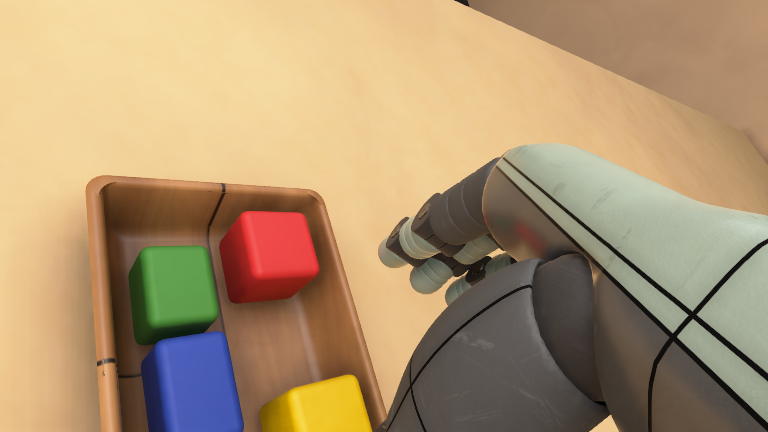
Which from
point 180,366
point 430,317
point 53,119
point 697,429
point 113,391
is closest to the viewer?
point 697,429

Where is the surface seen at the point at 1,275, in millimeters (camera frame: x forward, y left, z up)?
(265, 214, -33)

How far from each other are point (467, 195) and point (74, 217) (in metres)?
0.265

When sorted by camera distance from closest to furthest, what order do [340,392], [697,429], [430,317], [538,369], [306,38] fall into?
[697,429]
[538,369]
[340,392]
[430,317]
[306,38]

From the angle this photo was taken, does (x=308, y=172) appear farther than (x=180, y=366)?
Yes

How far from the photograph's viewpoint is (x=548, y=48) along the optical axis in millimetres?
1092

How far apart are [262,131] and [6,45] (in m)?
0.190

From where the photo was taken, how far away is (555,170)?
0.382 ft

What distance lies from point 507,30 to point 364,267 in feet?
2.486

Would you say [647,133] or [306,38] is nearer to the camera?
[306,38]

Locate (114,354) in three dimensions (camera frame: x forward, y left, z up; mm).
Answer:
(236, 134, -69)

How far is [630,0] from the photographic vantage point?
2.664 m

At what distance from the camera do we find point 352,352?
32.4 cm

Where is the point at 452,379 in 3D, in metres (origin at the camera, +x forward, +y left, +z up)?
(0.094, -0.014, -0.032)

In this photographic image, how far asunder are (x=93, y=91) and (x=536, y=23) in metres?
3.226

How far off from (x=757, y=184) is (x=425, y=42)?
1.706m

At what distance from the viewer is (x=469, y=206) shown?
16.7 centimetres

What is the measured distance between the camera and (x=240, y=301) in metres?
0.322

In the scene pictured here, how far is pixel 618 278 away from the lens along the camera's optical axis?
7.9cm

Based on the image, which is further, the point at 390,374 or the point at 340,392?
the point at 390,374

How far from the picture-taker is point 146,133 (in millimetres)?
365

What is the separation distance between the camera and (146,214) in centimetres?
30.6

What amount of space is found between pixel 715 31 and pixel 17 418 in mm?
2980
